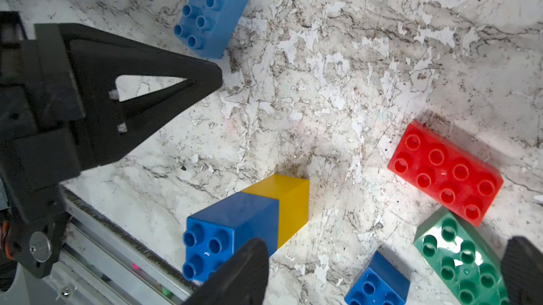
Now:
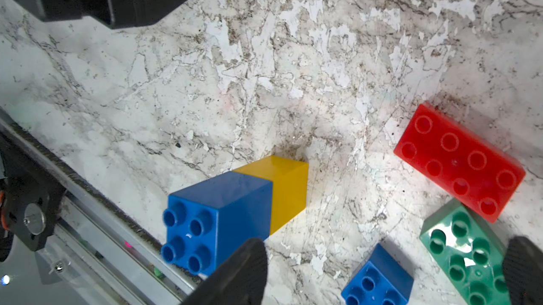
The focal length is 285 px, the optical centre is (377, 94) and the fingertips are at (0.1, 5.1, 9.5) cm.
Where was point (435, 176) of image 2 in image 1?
[425, 187]
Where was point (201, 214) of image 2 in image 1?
[218, 233]
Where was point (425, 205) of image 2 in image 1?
[418, 213]
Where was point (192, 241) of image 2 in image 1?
[210, 258]
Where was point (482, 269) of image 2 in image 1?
[469, 268]
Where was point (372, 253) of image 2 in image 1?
[371, 260]
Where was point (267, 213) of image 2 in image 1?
[274, 229]
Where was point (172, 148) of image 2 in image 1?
[178, 171]
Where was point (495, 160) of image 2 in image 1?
[476, 171]
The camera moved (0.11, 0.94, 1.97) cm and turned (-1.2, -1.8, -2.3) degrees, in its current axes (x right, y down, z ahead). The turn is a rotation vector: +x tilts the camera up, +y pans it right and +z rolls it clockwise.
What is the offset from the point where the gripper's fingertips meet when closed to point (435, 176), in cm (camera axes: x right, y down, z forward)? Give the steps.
Match in image 1: (425, 187)
Lens distortion: small
With the camera's turn undone = (425, 187) rotated by (1.2, 1.8, 2.3) degrees = (430, 183)
Shift in y = 183 − 176 = 7 px, too small to triangulate
Depth ≈ 15.2 cm
Right of the camera ≈ 3.1 cm
Down from the camera ≈ 4.1 cm
From the fingertips = (right, down, depth) − fingertips = (3.1, 4.1, 15.2) − (0.1, 5.1, 9.5) = (3.0, -1.0, 5.7) cm
Between the fingers? no
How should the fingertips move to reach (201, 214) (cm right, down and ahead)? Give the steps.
Match in image 1: (218, 233)
Lens distortion: small
With the camera's turn undone = (218, 233) rotated by (1.2, 1.8, 2.3) degrees = (226, 217)
Shift in x = 226 − 201 = 25 px
Pixels from centre = 226 − 377 = -151 px
Depth = (focal length × move right − pixels from centre × move ahead) / shift = (285 × 0.11 − (-151) × 1.97) / 25 = (31.35 − (-297.47)) / 25 = 328.82 / 25 = 13.2 cm
Right of the camera ≈ -8.2 cm
Down from the camera ≈ 5.2 cm
From the fingertips = (right, down, depth) − fingertips = (-8.2, 5.2, 13.2) − (0.1, 5.1, 9.5) = (-8.3, 0.1, 3.7) cm
Between the fingers? no
